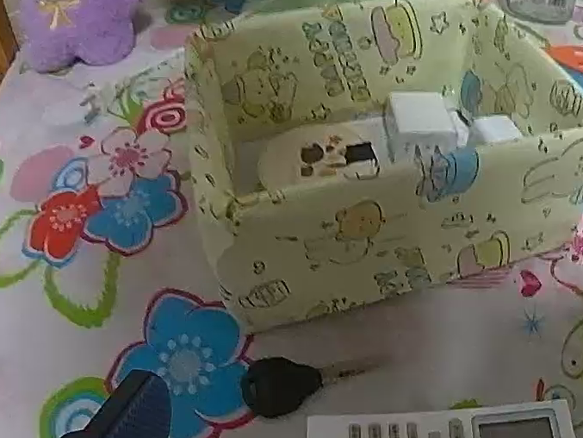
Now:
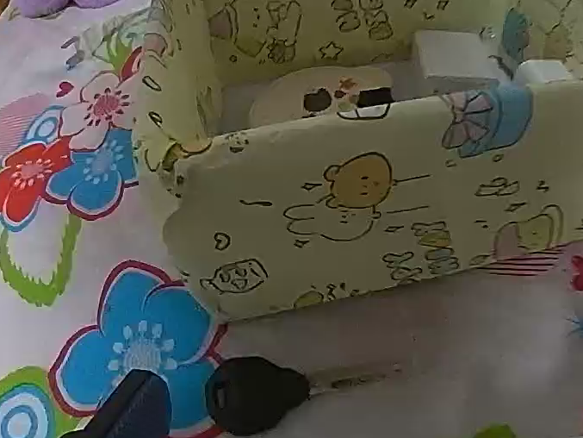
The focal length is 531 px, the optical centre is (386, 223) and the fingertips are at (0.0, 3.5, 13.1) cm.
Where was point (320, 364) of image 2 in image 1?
[328, 360]
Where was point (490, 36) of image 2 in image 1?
[450, 93]
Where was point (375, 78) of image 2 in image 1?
[357, 133]
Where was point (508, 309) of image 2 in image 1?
[471, 313]
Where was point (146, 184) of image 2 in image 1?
[182, 226]
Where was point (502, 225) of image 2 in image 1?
[462, 248]
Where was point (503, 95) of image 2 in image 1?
[457, 156]
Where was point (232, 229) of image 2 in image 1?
[267, 258]
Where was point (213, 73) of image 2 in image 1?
[227, 133]
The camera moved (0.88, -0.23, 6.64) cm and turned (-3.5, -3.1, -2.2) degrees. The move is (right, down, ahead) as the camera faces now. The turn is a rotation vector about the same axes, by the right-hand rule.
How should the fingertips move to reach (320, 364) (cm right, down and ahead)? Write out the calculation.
In image 1: (328, 360)
Lens distortion: small
Without the rotation = (328, 360) rotated by (3.5, 3.1, 2.2) degrees = (353, 324)
Parallax in y = 324 − 364 = -40 px
Pixels from centre = 324 − 223 = 101 px
Depth = (focal length × move down − pixels from centre × move ahead) ÷ parallax = (531 × (-0.23) − 101 × 6.64) ÷ (-40) = (-122.13 − 670.64) ÷ (-40) = -792.77 ÷ (-40) = 19.8 cm
Right of the camera = (x − centre x) × depth ÷ focal length = (320 − 386) × 19.8 ÷ 531 = -2.5 cm
Down from the camera = (y − centre y) × depth ÷ focal length = (364 − 223) × 19.8 ÷ 531 = 5.3 cm
From the fingertips = (right, down, depth) − fingertips = (-2.5, 5.3, 19.8) − (0.0, 3.5, 13.1) = (-2.5, 1.8, 6.7) cm
Would the fingertips close on that exact spot? no
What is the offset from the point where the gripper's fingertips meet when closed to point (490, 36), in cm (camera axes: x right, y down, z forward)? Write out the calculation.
In image 1: (450, 93)
Lens distortion: too large to triangulate
Depth by eye ≈ 30.6 cm
Right of the camera ≈ 6.4 cm
Down from the camera ≈ -11.4 cm
From the fingertips = (right, down, depth) − fingertips = (6.4, -11.4, 30.6) − (0.0, 3.5, 13.1) = (6.4, -14.9, 17.5) cm
Would the fingertips close on that exact spot? no
